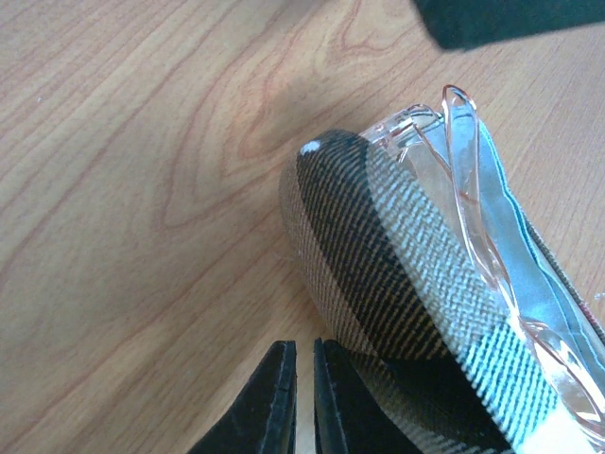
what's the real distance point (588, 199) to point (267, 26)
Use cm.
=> 17.2 cm or so.
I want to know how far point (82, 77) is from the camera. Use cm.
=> About 11.2 cm from the camera.
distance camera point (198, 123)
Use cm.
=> It's roughly 12.2 cm from the lens.
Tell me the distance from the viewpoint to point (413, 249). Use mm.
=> The camera is 65 mm from point (413, 249).
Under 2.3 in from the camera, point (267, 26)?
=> No.
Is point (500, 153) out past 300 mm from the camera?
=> No.
